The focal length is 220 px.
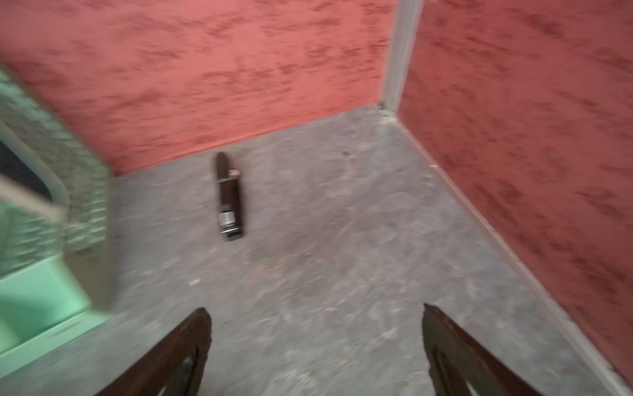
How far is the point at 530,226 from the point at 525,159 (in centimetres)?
9.6

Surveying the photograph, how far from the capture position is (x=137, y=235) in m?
0.401

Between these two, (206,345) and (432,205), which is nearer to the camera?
(206,345)

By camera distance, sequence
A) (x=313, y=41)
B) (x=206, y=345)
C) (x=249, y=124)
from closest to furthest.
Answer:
(x=206, y=345)
(x=313, y=41)
(x=249, y=124)

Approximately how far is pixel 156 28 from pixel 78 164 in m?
0.279

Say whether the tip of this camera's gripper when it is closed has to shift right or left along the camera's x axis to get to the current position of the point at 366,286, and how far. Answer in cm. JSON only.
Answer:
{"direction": "right", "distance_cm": 7.8}

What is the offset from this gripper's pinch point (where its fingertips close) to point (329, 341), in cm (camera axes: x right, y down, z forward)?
(2.2, 12.8, 19.4)

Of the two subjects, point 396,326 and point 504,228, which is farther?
point 504,228

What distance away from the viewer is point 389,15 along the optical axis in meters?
0.452

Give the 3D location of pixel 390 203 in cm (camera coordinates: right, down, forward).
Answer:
(13.9, 1.6, 39.8)

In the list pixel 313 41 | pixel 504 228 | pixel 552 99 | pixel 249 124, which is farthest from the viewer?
pixel 249 124

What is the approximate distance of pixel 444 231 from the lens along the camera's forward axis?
1.185 ft

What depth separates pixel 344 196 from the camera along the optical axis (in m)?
0.415

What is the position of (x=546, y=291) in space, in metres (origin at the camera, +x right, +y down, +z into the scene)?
(0.317, 0.124, 0.301)

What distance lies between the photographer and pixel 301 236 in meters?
0.376

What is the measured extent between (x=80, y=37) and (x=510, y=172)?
68.0 cm

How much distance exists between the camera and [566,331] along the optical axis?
10.83 inches

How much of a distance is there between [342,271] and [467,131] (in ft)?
1.056

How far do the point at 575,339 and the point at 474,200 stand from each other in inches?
8.54

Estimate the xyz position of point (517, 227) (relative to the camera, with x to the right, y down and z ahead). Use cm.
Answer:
(32.9, 5.1, 35.5)

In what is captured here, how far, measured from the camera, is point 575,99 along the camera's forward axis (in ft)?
0.831

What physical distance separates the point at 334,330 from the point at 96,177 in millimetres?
517

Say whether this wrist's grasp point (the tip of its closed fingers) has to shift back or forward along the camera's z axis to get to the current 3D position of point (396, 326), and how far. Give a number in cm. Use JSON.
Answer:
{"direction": "forward", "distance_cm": 19.8}

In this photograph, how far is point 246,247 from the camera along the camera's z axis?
14.68 inches

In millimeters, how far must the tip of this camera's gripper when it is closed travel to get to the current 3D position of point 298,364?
236

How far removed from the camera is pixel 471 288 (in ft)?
1.020

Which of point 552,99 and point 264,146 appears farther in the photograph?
point 264,146
